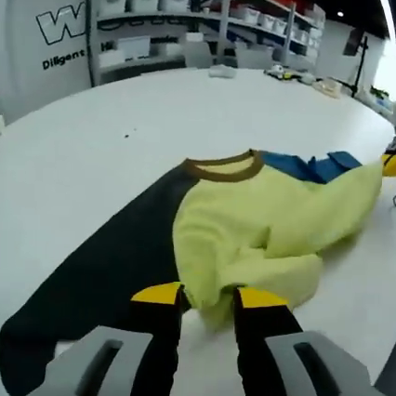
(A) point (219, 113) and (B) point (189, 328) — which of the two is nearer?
(B) point (189, 328)

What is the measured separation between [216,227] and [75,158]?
298mm

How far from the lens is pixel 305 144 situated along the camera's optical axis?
15.91 inches

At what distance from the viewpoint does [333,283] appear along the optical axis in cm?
18.3

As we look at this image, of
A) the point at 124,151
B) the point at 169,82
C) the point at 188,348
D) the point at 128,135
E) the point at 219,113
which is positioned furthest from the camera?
the point at 169,82

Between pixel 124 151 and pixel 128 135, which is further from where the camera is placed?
pixel 128 135

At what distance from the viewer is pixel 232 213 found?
0.248m

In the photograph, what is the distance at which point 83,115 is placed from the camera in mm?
473

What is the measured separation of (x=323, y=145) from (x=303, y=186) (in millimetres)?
223

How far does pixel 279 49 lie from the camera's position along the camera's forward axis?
256.9 centimetres

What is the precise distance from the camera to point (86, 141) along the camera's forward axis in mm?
367

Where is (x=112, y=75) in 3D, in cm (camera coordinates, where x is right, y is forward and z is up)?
(-103.4, 187.1, 145.4)

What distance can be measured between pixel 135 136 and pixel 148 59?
6.027 ft

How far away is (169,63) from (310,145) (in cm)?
244.8

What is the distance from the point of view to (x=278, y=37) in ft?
8.458

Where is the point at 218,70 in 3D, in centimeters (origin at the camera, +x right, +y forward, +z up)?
(9.4, 80.5, 61.6)

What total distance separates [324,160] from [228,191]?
262 millimetres

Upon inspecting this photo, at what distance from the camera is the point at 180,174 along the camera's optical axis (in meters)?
0.293

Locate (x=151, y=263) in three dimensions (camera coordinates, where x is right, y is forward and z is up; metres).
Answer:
(-0.050, 0.196, -0.069)

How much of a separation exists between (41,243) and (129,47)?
2.217 metres

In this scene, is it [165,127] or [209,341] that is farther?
[165,127]

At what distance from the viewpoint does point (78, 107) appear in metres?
0.533

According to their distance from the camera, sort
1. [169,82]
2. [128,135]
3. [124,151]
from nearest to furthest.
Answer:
[124,151], [128,135], [169,82]
